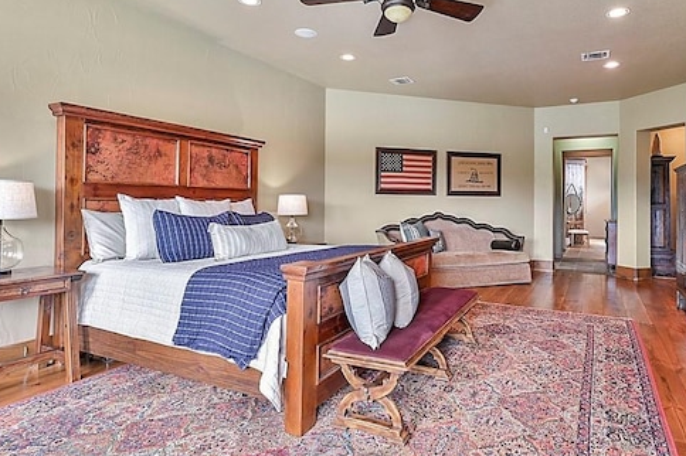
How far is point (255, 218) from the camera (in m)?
3.976
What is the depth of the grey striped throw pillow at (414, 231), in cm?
608.2
